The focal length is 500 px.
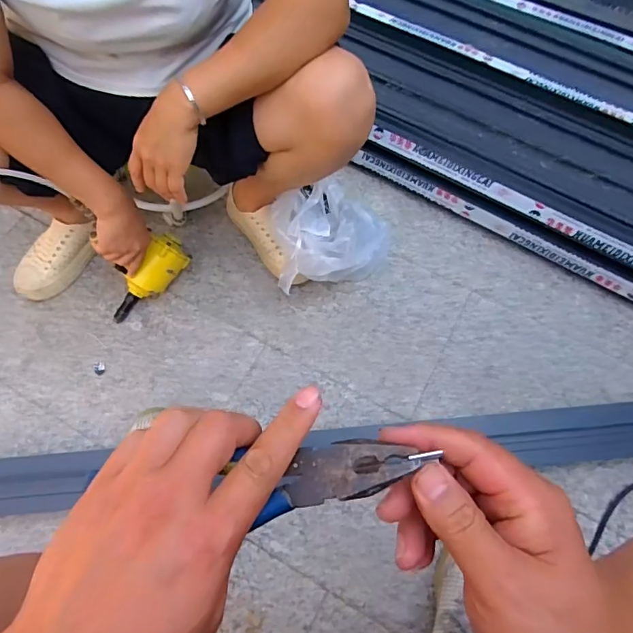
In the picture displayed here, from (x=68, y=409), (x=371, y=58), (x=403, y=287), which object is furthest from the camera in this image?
(x=371, y=58)

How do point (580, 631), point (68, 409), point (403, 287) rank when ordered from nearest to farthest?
point (580, 631) < point (68, 409) < point (403, 287)

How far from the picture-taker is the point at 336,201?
0.939m

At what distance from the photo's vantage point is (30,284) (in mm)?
926

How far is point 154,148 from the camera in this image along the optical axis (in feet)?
2.061

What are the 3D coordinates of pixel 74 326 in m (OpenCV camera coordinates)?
(-0.456, 0.019, 0.941)

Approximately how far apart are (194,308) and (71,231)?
0.888 ft

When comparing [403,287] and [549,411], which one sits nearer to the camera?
[549,411]

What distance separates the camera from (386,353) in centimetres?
92.6

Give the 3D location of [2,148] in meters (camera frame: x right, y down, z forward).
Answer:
(-0.437, -0.234, 0.695)

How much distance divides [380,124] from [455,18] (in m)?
0.457

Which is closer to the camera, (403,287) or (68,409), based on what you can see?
(68,409)

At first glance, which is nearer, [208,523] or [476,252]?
[208,523]

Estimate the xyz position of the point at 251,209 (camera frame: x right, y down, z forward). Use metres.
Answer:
(-0.124, -0.203, 0.951)

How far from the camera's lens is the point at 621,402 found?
0.879 meters

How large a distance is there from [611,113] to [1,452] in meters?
1.409

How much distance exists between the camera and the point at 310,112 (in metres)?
0.623

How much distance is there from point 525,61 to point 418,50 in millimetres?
257

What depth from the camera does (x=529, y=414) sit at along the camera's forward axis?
2.906 feet

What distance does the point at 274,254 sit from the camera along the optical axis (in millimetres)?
958

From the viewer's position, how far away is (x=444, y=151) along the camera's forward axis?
103.6cm

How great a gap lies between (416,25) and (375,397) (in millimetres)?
937

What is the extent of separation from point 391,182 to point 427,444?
0.927 m
